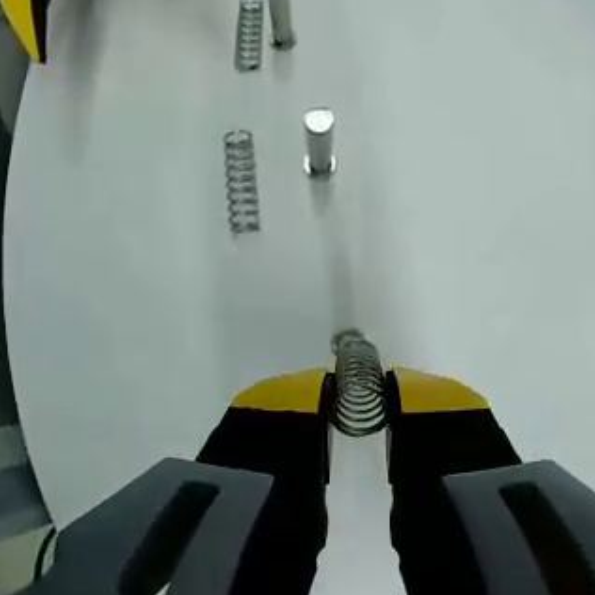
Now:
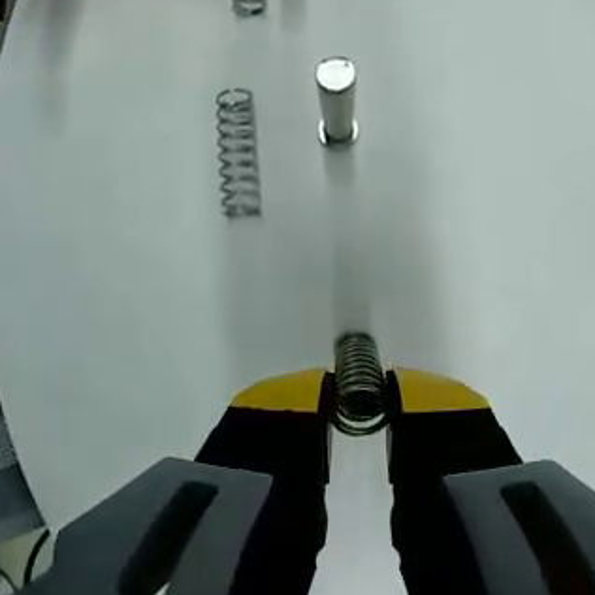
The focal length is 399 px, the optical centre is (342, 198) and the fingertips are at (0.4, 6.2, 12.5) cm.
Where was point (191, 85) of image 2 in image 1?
[198, 127]
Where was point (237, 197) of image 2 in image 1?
[241, 216]
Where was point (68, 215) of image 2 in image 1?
[91, 234]
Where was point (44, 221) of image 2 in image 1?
[68, 239]
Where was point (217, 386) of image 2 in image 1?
[214, 391]
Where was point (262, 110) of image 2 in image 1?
[259, 147]
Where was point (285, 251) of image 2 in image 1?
[279, 260]
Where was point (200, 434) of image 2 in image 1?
[200, 435]
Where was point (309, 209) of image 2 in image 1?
[298, 228]
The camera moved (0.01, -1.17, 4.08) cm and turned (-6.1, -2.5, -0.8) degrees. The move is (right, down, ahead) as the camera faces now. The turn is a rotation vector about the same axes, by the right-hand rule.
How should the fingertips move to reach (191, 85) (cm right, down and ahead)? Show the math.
Match in image 1: (198, 127)
Lens distortion: too large to triangulate
Estimated depth: about 17.2 cm
Right of the camera: about -7.1 cm
Down from the camera: about -5.3 cm
Offset = (right, down, depth) - fingertips = (-7.1, -5.3, 17.2) - (0.4, 6.2, 12.5) = (-7.5, -11.5, 4.7) cm
Would the fingertips close on that exact spot? no
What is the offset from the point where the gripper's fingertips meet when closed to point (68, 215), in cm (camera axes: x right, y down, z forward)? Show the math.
Match in image 1: (91, 234)
Lens distortion: too large to triangulate
Estimated depth: about 16.2 cm
Right of the camera: about -13.4 cm
Down from the camera: about 0.8 cm
Offset = (right, down, depth) - fingertips = (-13.4, 0.8, 16.2) - (0.4, 6.2, 12.5) = (-13.8, -5.4, 3.7) cm
Would the fingertips close on that exact spot? no
